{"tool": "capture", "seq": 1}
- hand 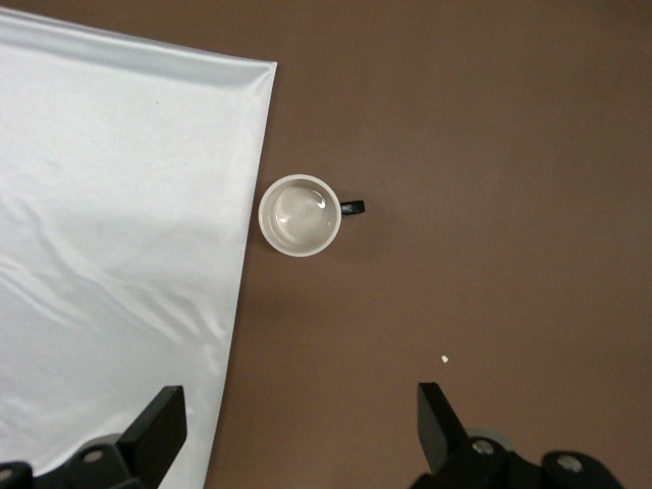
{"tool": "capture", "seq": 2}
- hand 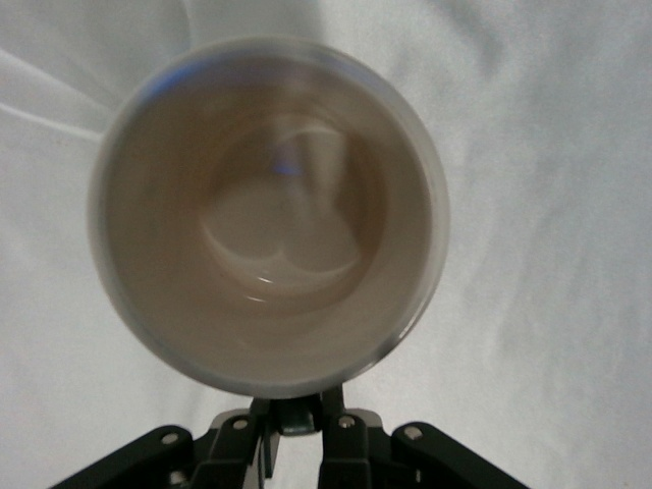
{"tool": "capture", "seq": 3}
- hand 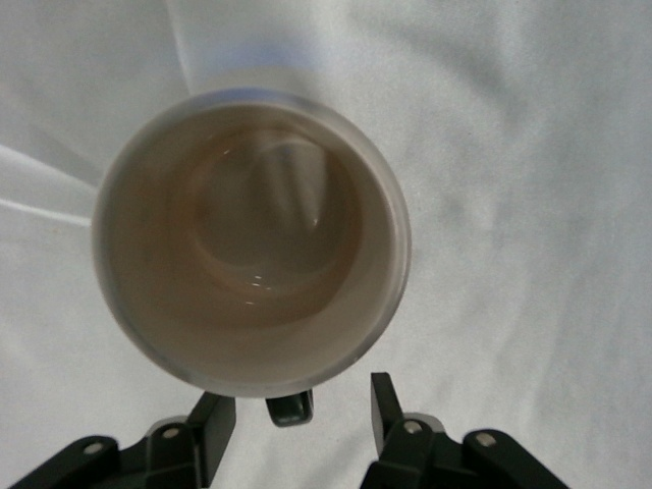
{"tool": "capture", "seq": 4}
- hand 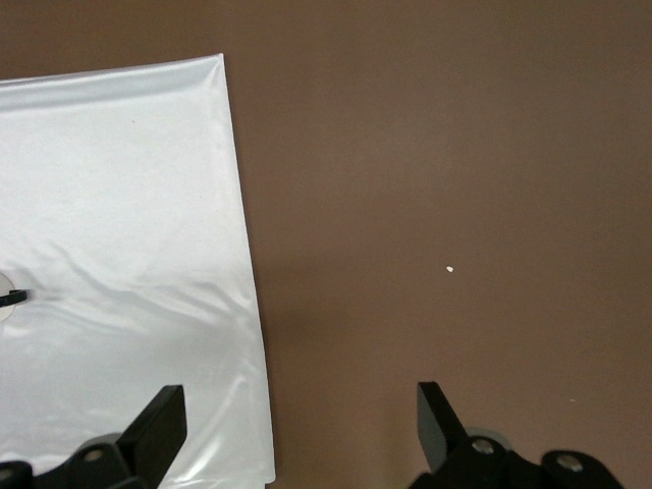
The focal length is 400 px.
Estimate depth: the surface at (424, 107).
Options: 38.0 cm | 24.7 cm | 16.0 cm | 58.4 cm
58.4 cm
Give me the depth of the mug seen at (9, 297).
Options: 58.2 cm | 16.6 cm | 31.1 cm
58.2 cm
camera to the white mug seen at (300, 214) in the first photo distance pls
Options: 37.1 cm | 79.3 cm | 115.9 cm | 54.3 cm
54.3 cm
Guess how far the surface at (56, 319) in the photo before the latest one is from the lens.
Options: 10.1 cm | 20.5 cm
20.5 cm
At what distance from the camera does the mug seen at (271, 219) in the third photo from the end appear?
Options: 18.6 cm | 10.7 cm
18.6 cm
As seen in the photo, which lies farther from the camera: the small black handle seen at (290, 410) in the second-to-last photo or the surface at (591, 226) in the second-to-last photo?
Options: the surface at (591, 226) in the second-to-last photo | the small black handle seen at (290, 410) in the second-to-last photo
the surface at (591, 226) in the second-to-last photo
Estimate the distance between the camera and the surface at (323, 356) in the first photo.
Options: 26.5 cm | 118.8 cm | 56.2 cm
56.2 cm
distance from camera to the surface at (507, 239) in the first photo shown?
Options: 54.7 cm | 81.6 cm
54.7 cm
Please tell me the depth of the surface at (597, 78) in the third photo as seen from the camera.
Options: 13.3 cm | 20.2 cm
20.2 cm
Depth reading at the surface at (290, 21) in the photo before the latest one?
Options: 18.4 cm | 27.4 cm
18.4 cm
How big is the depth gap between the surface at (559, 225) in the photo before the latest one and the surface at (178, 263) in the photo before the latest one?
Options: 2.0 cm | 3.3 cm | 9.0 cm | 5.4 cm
5.4 cm
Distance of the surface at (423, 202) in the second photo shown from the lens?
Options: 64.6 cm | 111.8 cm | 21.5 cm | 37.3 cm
21.5 cm
